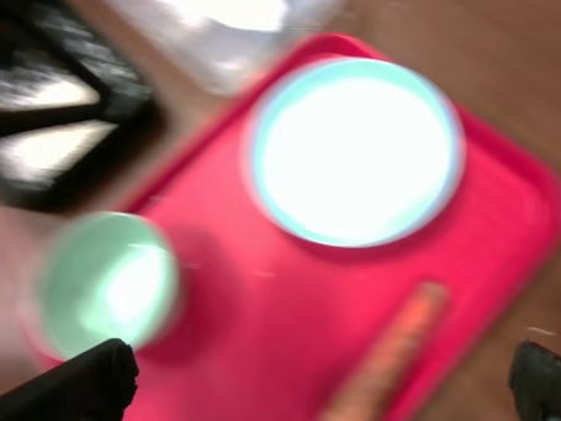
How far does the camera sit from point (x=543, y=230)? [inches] Around 12 inches.
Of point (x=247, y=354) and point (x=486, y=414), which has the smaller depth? Point (x=486, y=414) sits closer.
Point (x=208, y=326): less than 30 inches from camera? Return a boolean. true
